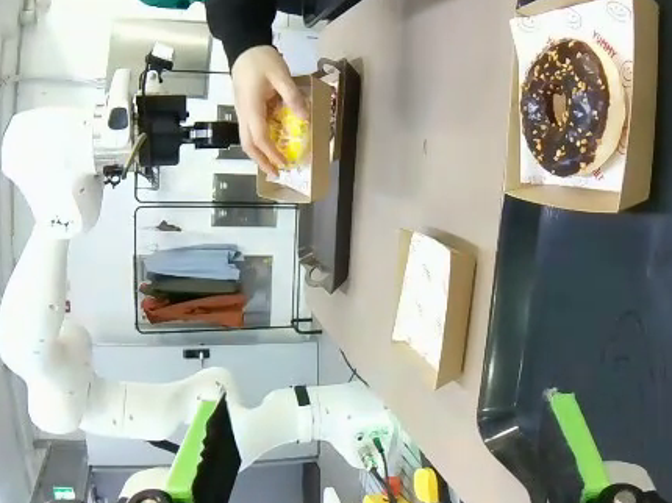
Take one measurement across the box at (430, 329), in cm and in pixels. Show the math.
Physical size ≈ 15.4 cm
Opposite edges: (426, 382), (438, 239)
Size in pixels = √((438 - 426)² + (382 - 239)²) = 144 px
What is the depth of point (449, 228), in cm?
59.1
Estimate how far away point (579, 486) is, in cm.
9.7
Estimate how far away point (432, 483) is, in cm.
89.8
